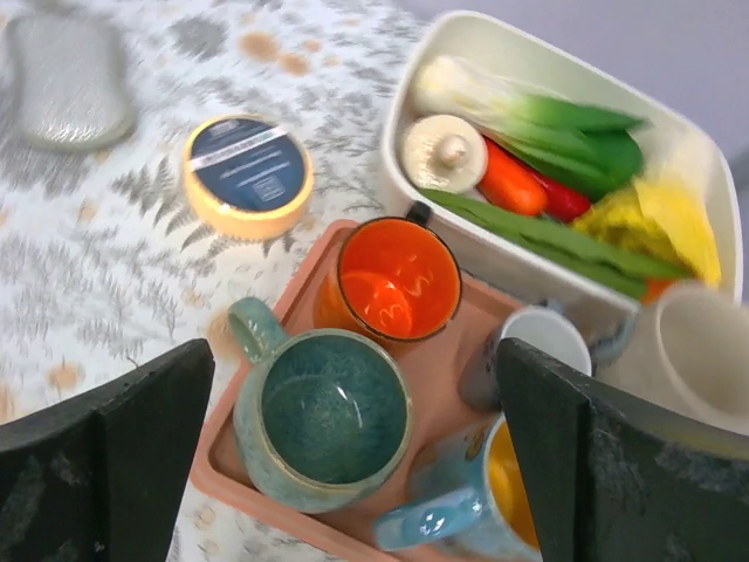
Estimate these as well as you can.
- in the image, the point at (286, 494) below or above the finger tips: Below
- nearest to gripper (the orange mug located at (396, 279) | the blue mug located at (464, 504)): The blue mug
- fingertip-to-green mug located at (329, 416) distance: 22.4 centimetres
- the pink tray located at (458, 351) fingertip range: 28.3 centimetres
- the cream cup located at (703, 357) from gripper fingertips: 30.3 centimetres
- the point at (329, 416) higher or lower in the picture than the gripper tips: Lower
